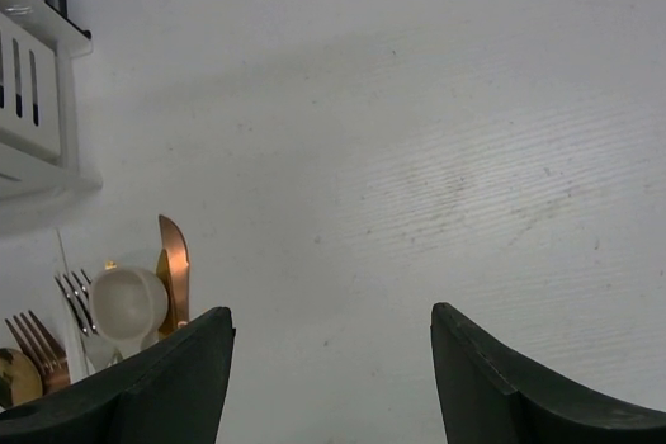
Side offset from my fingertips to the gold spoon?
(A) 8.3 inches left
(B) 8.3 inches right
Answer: (A)
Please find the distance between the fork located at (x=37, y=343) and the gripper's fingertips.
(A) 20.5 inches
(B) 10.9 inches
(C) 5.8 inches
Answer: (B)
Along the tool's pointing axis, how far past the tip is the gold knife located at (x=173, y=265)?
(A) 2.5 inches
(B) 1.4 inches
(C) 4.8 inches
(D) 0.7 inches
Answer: (C)
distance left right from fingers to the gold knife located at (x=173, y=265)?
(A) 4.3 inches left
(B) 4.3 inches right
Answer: (A)
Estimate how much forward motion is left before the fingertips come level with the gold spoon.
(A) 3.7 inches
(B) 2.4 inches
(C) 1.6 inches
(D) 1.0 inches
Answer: (B)
